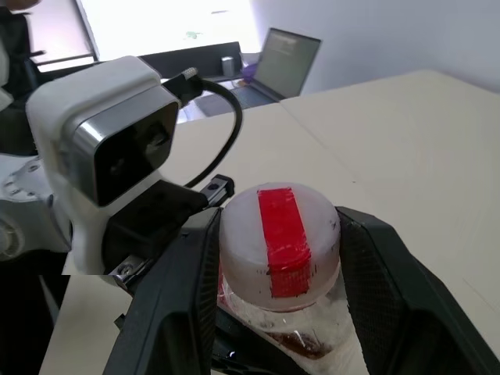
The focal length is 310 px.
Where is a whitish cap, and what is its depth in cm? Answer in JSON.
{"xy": [280, 241], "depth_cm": 8.3}
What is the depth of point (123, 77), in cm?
10.8
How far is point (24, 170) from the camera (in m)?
0.184
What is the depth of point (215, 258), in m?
0.084
